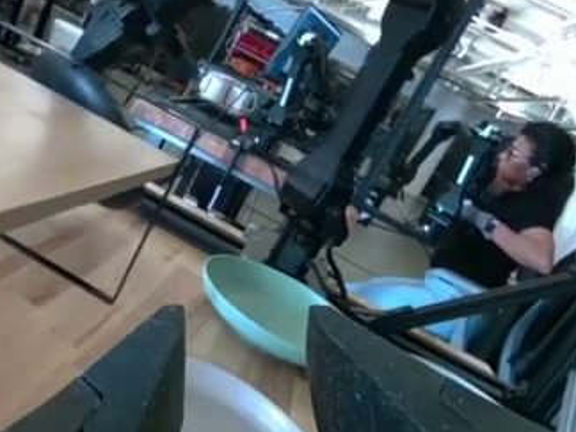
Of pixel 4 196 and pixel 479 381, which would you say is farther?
pixel 479 381

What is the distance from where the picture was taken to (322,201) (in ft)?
2.399

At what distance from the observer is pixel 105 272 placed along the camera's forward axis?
0.559 metres

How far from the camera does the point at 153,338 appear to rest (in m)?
0.086

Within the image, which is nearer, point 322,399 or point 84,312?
point 322,399

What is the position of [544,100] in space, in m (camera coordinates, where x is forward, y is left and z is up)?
(4.689, -1.909, 0.869)

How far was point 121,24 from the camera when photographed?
503mm

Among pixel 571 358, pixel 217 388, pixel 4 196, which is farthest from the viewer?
pixel 571 358

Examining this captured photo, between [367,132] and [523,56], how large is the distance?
4.403 meters

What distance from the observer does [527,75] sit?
470.2cm

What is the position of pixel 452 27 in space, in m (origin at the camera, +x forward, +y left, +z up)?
(0.710, -0.187, 0.219)

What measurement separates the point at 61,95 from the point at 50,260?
0.156m

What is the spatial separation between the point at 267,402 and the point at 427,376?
0.400 meters

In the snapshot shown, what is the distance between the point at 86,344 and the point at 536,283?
0.561 meters

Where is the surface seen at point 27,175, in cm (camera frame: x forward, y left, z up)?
(27.9, 13.3, 2.1)

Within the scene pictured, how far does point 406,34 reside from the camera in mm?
706

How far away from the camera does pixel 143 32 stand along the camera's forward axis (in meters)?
0.530

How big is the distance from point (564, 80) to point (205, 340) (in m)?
4.765

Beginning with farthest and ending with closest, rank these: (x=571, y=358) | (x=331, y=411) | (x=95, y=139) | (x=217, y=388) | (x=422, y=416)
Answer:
(x=571, y=358), (x=217, y=388), (x=95, y=139), (x=331, y=411), (x=422, y=416)

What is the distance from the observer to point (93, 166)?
1.150 ft

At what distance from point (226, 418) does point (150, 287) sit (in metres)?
0.194

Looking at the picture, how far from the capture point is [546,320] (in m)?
0.833

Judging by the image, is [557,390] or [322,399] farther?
[557,390]
